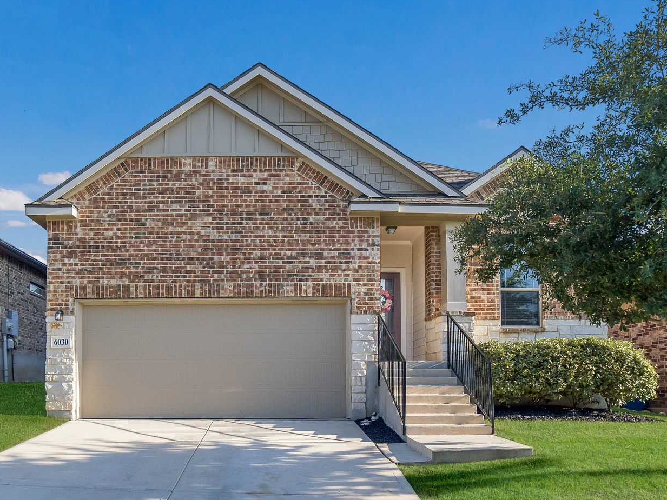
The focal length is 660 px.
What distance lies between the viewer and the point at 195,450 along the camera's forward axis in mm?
9222

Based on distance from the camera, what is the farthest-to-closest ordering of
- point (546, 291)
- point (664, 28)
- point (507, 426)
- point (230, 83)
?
1. point (230, 83)
2. point (507, 426)
3. point (546, 291)
4. point (664, 28)

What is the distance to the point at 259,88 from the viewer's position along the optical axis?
14.9 metres

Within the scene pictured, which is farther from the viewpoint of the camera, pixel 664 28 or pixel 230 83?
pixel 230 83

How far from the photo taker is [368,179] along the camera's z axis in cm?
1424

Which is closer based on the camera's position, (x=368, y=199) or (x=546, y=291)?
(x=546, y=291)

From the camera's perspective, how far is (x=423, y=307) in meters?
14.2

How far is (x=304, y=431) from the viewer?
35.7 ft

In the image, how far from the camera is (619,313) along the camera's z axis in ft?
22.0

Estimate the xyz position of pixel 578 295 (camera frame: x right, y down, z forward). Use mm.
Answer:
(2461, 461, 6742)

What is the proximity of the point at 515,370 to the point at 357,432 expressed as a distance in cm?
322

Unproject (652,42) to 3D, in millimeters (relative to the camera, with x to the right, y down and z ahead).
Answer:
(2866, -1866, 5991)

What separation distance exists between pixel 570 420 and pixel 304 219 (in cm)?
582

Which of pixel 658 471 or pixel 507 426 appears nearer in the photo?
pixel 658 471

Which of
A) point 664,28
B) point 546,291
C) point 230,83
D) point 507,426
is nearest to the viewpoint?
point 664,28

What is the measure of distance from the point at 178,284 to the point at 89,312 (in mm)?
1845

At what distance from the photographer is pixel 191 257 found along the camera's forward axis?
12.0m

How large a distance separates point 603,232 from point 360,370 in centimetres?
681

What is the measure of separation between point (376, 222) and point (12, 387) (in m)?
9.41

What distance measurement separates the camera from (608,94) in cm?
653

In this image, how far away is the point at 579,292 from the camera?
6.63 m

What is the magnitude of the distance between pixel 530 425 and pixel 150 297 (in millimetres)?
6884

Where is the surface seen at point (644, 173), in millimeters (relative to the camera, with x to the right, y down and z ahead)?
(2542, -631, 5474)
